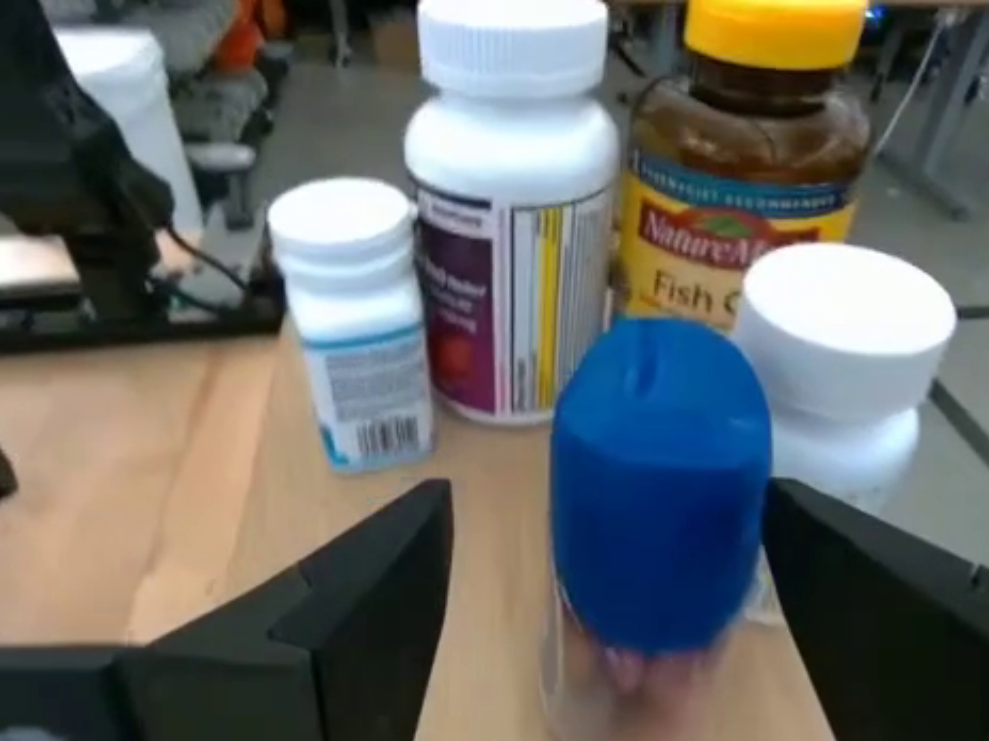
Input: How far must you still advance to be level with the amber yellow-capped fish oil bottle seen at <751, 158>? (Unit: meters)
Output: 0.102
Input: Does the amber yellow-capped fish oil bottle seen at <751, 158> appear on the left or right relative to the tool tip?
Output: right
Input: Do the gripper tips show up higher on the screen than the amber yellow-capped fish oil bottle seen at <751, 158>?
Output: no
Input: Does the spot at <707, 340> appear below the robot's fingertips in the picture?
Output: no
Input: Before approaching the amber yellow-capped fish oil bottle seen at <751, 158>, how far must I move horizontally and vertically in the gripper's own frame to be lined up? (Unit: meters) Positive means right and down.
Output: 0.047, -0.048
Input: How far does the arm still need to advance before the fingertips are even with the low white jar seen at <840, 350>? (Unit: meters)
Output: 0.034
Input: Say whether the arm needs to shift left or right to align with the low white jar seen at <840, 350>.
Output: right
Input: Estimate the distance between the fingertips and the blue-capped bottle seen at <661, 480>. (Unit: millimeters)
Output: 10
